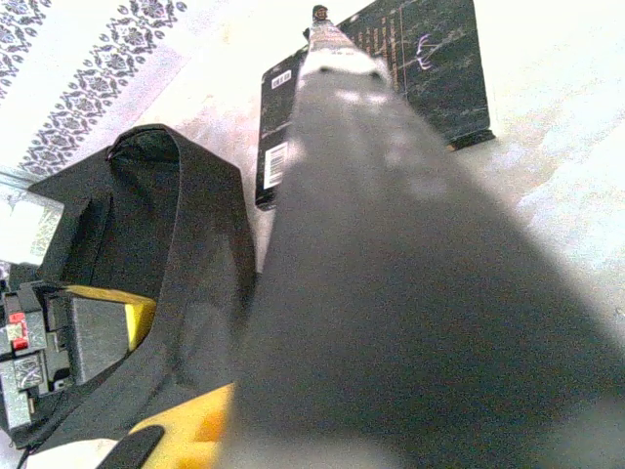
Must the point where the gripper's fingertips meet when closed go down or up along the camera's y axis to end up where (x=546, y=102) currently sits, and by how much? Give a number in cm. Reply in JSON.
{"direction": "up", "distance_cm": 11.3}

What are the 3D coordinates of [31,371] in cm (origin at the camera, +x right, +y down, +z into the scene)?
(-15.7, 7.4, 21.3)

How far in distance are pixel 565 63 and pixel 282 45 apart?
0.290m

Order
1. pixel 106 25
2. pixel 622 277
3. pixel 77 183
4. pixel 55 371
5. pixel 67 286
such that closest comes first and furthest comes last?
pixel 622 277 < pixel 55 371 < pixel 67 286 < pixel 77 183 < pixel 106 25

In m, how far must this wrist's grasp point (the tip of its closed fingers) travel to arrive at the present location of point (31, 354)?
0.202

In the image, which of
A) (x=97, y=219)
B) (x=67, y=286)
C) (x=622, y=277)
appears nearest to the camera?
(x=622, y=277)

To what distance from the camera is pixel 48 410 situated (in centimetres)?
32.1

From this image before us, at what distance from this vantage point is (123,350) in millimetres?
263

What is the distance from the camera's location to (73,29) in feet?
1.815

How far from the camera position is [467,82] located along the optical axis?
23.5cm

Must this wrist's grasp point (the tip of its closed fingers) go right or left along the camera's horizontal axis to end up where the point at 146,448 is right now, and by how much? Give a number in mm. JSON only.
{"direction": "left", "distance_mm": 26}

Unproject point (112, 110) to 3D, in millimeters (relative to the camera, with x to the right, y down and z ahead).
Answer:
(-362, -232, 691)

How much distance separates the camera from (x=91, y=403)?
0.904 feet

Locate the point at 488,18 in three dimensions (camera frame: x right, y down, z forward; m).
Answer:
(0.118, -0.148, 0.255)

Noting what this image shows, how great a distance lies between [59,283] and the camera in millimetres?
270

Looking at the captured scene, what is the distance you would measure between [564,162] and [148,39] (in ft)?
1.970

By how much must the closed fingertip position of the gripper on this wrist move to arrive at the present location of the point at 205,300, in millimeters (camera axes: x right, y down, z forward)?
(-83, 12, 200)

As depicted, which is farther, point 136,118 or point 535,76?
point 136,118

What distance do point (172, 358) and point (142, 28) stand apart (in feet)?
1.672

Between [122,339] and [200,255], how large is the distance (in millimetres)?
78

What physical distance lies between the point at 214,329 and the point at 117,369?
71mm

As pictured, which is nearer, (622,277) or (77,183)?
(622,277)

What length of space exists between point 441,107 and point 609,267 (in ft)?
0.425

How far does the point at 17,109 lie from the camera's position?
0.663m

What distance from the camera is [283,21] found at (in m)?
0.427

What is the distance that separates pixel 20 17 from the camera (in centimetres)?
53.1

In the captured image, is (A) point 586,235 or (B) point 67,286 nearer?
(A) point 586,235
